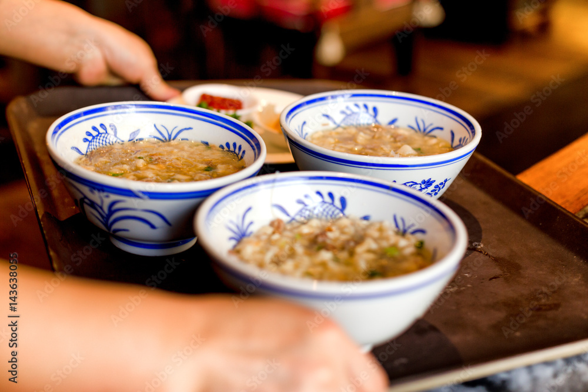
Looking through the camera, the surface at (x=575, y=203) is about 56 centimetres away.
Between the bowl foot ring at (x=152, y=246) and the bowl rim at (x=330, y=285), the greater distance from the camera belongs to the bowl foot ring.
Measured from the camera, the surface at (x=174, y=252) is 49 centimetres away.
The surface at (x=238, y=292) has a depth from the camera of 40 centimetres.
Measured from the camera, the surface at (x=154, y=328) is 38 centimetres away.
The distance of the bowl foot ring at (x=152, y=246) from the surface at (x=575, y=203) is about 31 centimetres.
